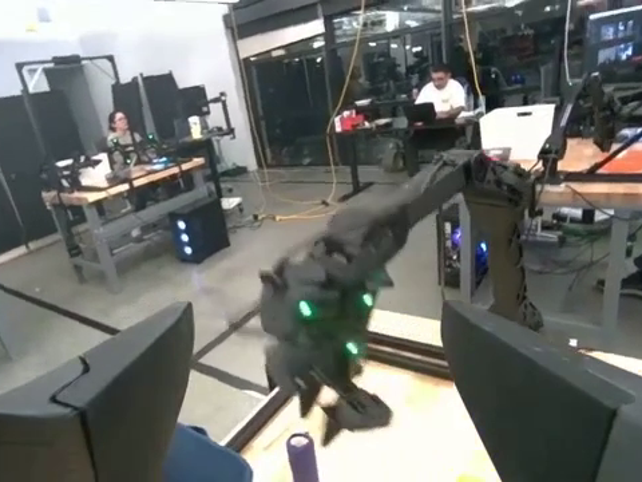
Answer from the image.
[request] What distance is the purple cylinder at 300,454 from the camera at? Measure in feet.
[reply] 2.0 feet
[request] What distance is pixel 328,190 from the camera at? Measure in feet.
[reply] 18.3 feet
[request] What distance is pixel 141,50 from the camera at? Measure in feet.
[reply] 15.5 feet
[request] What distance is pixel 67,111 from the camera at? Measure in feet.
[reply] 12.5 feet
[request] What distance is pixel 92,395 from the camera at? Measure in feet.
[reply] 0.2 feet
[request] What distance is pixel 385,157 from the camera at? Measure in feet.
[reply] 17.7 feet
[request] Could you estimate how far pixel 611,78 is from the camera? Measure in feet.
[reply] 9.0 feet
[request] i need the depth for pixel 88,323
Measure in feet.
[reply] 9.8 feet
